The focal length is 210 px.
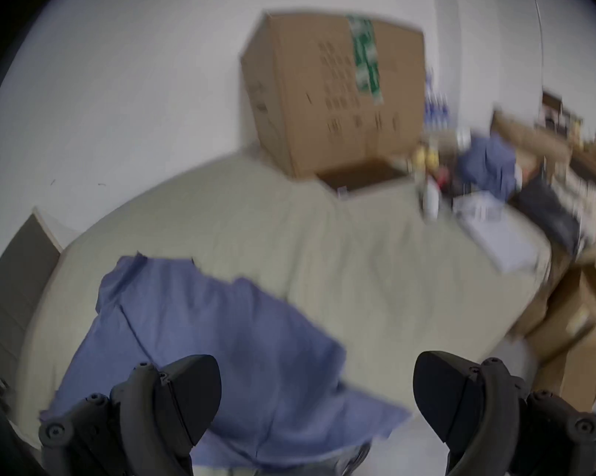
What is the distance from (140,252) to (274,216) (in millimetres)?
377

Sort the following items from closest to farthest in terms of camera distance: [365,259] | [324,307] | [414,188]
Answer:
1. [324,307]
2. [365,259]
3. [414,188]

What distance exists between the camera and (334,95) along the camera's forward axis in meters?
0.513

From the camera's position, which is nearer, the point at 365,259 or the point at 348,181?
the point at 365,259

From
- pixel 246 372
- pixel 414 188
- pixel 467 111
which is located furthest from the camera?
pixel 467 111

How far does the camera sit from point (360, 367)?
0.225 metres

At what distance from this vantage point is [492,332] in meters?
0.209

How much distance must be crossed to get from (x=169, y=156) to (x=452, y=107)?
191.5cm

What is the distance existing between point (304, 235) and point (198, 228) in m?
0.271

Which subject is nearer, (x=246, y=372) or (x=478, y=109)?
(x=246, y=372)

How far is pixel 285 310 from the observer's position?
0.298 meters

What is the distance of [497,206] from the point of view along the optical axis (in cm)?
40.8

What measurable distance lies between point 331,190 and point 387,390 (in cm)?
47.6

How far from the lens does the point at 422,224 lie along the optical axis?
1.342 feet

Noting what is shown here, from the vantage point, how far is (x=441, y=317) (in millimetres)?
251

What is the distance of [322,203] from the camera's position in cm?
50.6

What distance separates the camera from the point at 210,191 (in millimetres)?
655

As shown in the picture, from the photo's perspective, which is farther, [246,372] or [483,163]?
[483,163]

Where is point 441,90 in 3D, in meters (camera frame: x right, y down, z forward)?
(0.970, -1.093, 1.025)

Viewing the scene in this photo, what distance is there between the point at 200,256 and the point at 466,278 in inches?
20.64

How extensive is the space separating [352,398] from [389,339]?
9.6 cm

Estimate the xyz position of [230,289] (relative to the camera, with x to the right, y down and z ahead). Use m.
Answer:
(-0.116, 0.085, 0.339)

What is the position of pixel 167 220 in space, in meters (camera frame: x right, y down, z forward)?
(-0.395, -0.060, 0.564)
